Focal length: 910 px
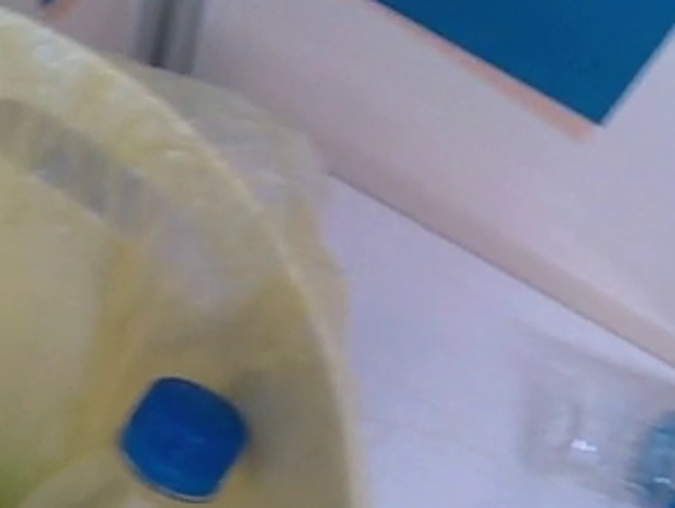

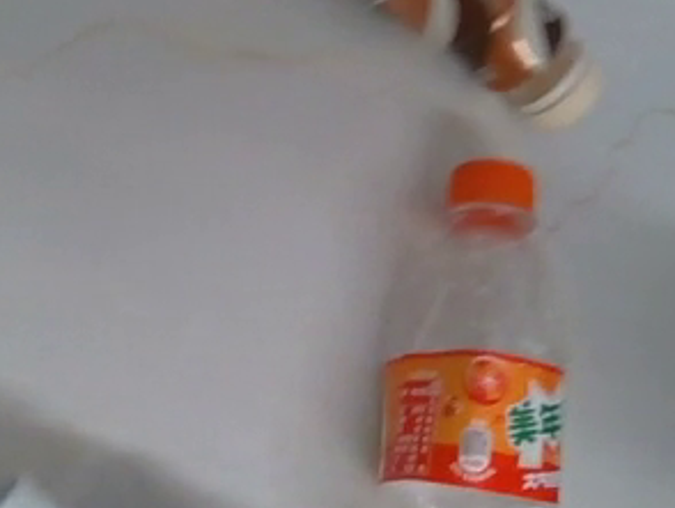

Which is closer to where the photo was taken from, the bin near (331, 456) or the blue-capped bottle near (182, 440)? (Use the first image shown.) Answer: the bin
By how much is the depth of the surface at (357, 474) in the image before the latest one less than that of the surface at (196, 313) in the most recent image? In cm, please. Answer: 11.1cm
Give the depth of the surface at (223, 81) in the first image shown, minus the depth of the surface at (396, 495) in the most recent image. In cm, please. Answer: 36.4cm
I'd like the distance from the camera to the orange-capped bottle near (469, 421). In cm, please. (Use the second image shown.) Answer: 26.8cm
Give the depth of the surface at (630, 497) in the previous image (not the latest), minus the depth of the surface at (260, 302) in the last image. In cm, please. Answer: 24.3cm
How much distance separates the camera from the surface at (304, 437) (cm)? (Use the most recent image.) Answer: 29.9cm
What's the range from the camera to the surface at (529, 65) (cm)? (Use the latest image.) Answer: 33.7cm
